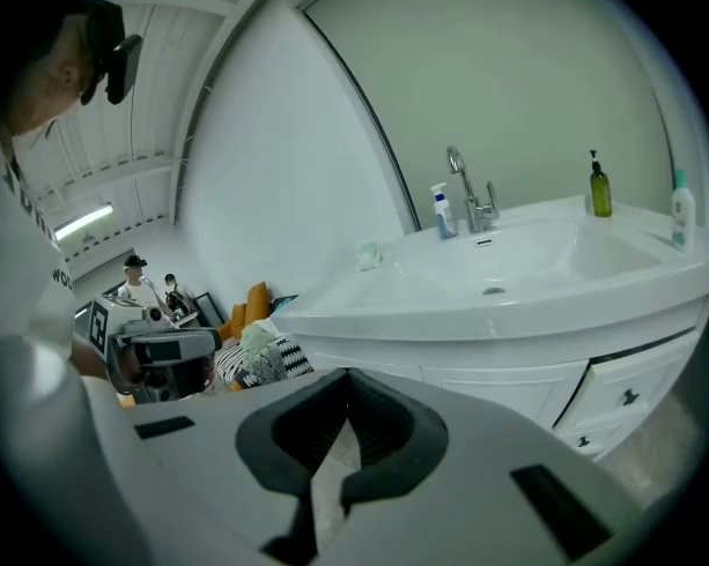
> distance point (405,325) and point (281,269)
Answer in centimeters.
111.2 cm
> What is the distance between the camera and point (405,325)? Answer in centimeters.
22.1 cm
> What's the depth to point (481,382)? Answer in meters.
0.235 m
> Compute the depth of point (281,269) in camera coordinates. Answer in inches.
45.7 in
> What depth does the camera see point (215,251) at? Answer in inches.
67.7 in
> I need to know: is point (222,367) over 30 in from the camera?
yes
